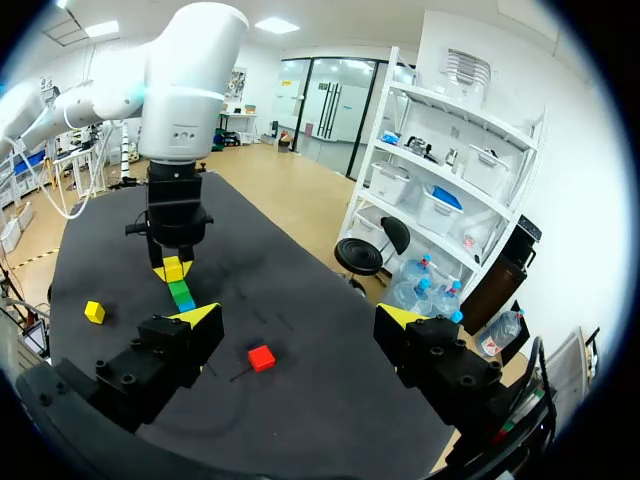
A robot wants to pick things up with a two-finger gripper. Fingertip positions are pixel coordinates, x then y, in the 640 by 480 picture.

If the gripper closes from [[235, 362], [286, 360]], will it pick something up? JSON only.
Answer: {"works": true}

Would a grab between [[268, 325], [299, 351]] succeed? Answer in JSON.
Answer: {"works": false, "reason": "misses"}

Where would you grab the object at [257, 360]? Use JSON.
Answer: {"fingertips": [[245, 367], [275, 355]]}

